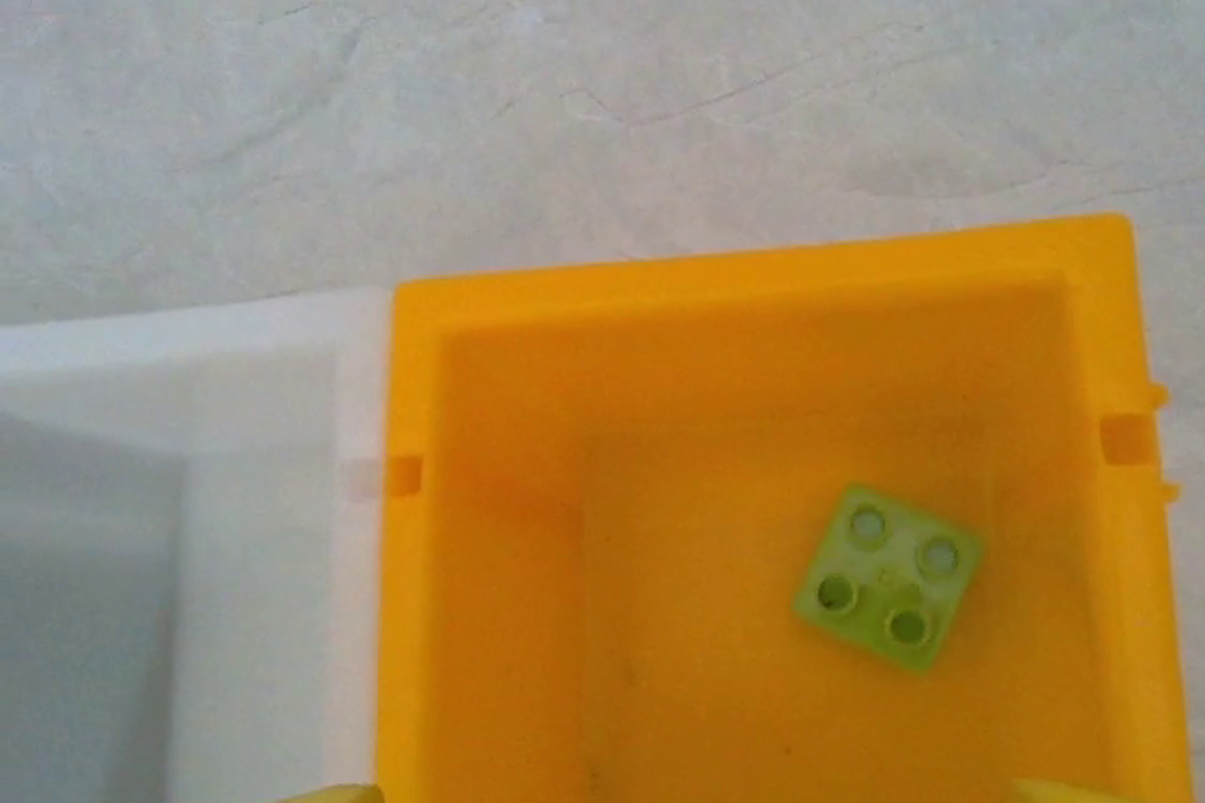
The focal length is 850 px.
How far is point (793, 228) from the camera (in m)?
0.215
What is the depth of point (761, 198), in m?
0.218
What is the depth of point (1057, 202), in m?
0.203
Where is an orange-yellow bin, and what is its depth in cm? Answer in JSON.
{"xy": [497, 638], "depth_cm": 16.0}
